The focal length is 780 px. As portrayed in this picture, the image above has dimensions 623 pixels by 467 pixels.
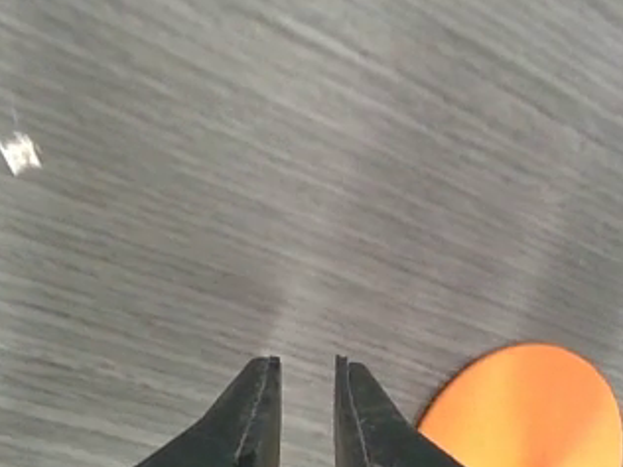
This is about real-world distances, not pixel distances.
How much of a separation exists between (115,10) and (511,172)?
0.103 m

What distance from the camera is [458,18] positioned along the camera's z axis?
187mm

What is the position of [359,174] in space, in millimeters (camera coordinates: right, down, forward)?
(11, -14, 181)

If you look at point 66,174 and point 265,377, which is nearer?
point 265,377

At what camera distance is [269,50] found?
6.69 inches

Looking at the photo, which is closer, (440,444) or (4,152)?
(4,152)

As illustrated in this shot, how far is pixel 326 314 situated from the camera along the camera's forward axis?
0.181 metres

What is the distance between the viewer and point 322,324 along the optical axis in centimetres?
18.1

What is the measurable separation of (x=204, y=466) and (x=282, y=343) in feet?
0.287

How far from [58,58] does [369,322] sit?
90 millimetres

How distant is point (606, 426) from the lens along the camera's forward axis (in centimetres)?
21.7

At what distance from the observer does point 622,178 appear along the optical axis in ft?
0.695

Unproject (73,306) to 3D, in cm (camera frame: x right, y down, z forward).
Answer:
(-4.9, 1.5, 15.9)

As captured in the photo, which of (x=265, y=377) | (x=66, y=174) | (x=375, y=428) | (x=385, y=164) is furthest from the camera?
(x=385, y=164)

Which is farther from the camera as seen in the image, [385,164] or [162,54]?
[385,164]

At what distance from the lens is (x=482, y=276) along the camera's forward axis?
0.197 m

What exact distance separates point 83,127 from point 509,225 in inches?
4.21

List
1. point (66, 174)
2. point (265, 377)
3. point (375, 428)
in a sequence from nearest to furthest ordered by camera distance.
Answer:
point (375, 428)
point (265, 377)
point (66, 174)

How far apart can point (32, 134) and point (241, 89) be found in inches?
1.73

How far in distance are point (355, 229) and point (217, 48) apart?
0.051 metres

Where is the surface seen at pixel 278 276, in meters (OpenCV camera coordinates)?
(-0.007, 0.010, 0.176)

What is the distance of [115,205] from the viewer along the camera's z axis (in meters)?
0.160

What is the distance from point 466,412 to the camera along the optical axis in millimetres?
197
